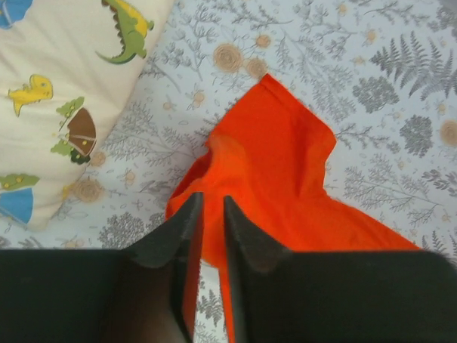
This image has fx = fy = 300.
how far is the cream dinosaur t-shirt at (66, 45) in front of gripper along the direction its pointing
[cm]

~19.8 cm.

How far the fingers are from the orange cloth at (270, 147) in cm?

~25.3 cm.

left or right to line up w/ the cream dinosaur t-shirt?

Left.

